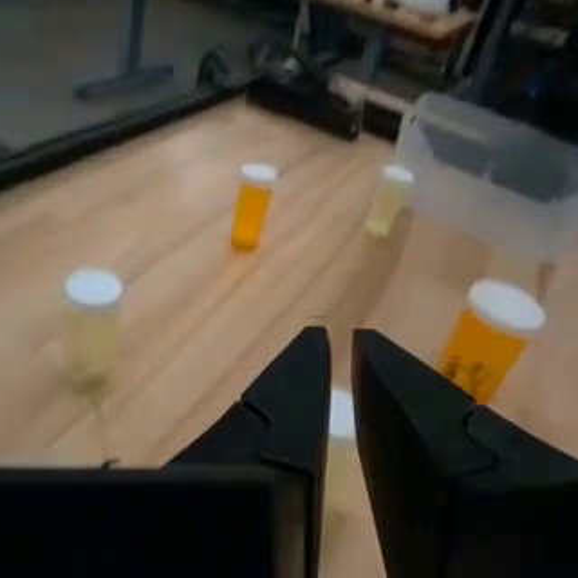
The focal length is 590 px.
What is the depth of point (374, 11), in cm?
197.0
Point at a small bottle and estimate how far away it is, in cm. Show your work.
Location: (259, 174)
Opposite edges: (245, 250), (261, 165)
Span in pixels = √((261 - 245)² + (250 - 165)²) = 86 px
Actual span ≈ 6.5 cm
Depth = focal length × actual span / span in pixels = 590 × 6.5 / 86 = 44.6 cm
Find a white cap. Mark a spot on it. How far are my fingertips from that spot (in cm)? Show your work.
Where the fingertips would meet: pixel (347, 361), depth ≈ 11.0 cm
White cap: pixel (503, 306), depth ≈ 34.3 cm
Ahead = object depth - fingertip depth = 34.3 - 11.0 = 23.3 cm
Right of the fingertips ≈ 11.3 cm
Down from the fingertips ≈ 0.9 cm
Distance = √(ahead² + right² + down²) = √(23.3² + 11.3² + 0.9²) = 25.9 cm
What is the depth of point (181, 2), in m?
4.24
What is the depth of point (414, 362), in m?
0.09
